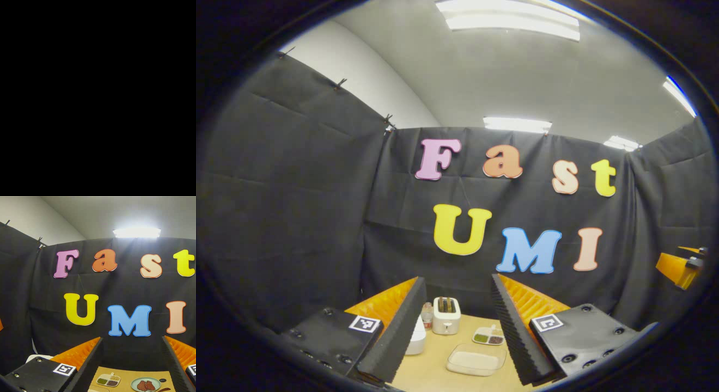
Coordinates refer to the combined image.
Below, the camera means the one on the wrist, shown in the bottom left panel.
Checking the spot at pixel (62, 231) against the spot at pixel (161, 366), the one with less depth is the spot at pixel (161, 366).
The camera is separated from the spot at pixel (90, 289) by 99 cm.
Of the pair the spot at pixel (158, 365) and the spot at pixel (56, 256), the one farther out is the spot at pixel (56, 256).
The camera sees the spot at pixel (102, 323) at a depth of 94 cm.
The camera is separated from the spot at pixel (192, 317) by 70 cm.
